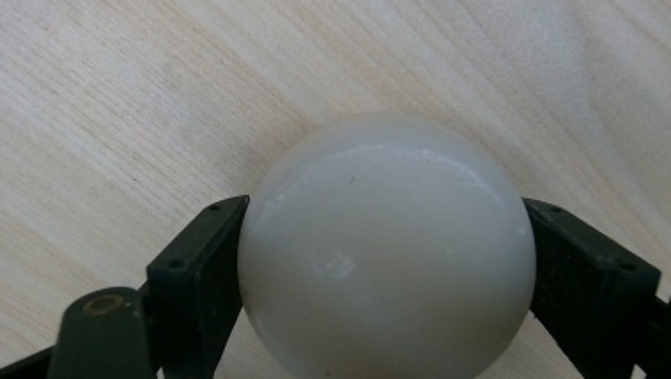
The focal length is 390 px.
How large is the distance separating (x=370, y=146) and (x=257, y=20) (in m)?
0.055

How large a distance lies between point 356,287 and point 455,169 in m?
0.030

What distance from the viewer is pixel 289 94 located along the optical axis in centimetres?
10.8

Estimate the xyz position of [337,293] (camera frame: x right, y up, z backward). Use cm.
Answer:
(0.0, -2.1, -7.8)

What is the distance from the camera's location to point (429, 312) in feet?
0.253

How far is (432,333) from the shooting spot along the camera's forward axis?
7.8cm

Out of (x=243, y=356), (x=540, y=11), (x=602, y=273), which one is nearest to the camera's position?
(x=602, y=273)

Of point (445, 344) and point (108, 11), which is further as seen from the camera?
point (108, 11)

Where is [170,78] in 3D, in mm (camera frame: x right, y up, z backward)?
(-46, 31, -108)

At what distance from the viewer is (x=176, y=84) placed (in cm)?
10.9

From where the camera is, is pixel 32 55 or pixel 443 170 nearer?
pixel 443 170

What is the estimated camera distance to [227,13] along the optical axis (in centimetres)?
10.3

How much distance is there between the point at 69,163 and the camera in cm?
11.6

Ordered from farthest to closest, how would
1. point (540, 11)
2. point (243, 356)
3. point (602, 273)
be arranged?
1. point (243, 356)
2. point (540, 11)
3. point (602, 273)

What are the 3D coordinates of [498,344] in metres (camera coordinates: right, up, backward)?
(0.035, -0.033, -0.080)

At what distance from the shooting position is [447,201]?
0.073 meters

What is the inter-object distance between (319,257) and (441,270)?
2.4 cm

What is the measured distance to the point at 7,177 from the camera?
0.118m

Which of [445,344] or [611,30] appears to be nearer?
[445,344]

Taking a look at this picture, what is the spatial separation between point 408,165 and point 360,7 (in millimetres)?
52

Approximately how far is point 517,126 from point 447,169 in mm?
49

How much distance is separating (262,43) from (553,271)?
90mm

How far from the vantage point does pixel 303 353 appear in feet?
0.269
